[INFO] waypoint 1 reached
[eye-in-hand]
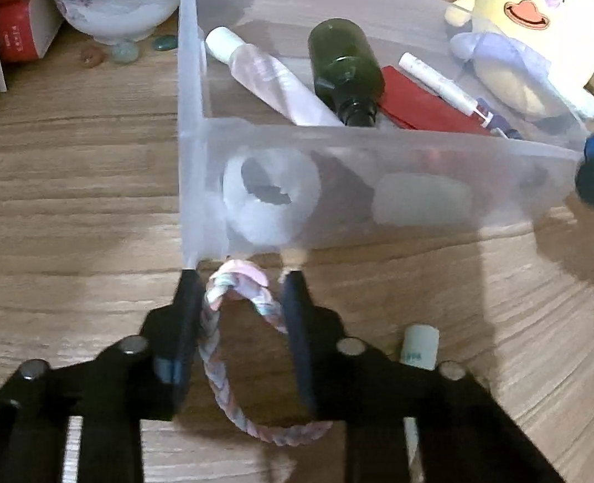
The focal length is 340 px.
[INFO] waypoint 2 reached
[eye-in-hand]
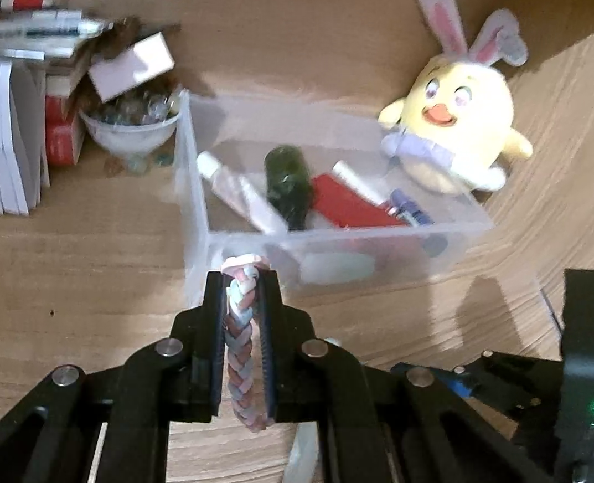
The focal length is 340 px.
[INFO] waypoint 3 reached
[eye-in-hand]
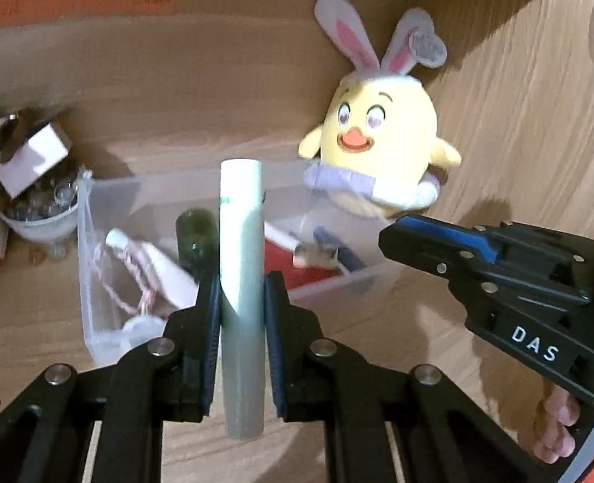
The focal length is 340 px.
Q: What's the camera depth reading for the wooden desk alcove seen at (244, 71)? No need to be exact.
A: Around 0.36m.
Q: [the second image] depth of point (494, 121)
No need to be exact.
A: Approximately 0.34m.
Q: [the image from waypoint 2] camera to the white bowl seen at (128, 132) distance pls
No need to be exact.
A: About 0.25m from the camera.
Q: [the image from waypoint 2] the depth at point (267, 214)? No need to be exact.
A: Estimated at 0.28m.
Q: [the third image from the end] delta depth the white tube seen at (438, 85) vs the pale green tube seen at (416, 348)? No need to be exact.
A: My estimate is 0.09m.
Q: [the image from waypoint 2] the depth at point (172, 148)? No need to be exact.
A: 0.32m or so.
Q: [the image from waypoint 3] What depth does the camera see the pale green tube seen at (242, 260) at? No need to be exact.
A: Maybe 0.12m.
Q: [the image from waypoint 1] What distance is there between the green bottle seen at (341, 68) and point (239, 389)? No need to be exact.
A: Somewhere around 0.16m.
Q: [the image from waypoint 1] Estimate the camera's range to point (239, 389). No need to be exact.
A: Roughly 0.12m.
